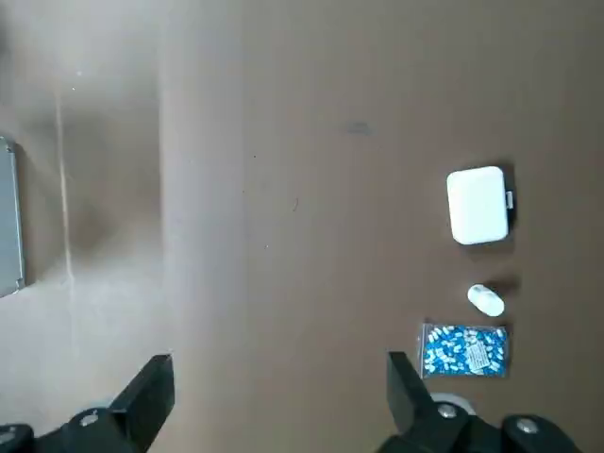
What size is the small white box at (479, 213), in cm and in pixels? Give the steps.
Physical size ≈ 10.7 cm
Edges: (474, 168), (483, 242)
Size in the image = √((483 − 474)² + (242 − 168)²) = 75 px
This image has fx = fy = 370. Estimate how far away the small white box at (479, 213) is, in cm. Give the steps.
Distance = focal length × physical size / size in the image = 370 × 10.7 / 75 = 52.8 cm
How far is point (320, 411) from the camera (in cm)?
61.2
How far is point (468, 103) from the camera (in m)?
0.534
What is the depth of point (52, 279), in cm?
60.5
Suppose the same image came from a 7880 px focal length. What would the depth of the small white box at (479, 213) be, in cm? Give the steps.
Distance = focal length × physical size / size in the image = 7880 × 10.7 / 75 = 1124.2 cm
